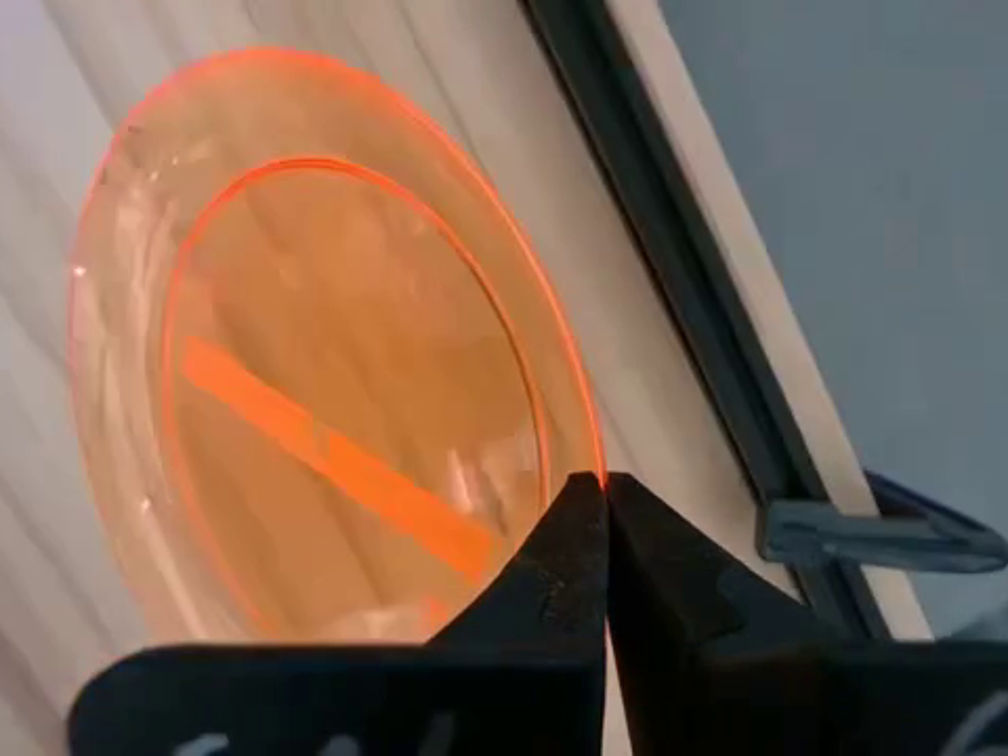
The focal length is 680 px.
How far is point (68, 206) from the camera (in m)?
0.222
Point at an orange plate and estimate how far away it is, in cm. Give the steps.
Pixel: (330, 391)
Edges: (79, 435), (539, 268)
Span in the image = sqrt((539 - 79)**2 + (435 - 268)**2) = 489 px
True span ~ 16.9 cm
Distance = focal length * true span / span in the image = 680 * 16.9 / 489 = 23.5 cm
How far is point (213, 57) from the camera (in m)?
0.222
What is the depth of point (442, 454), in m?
0.243
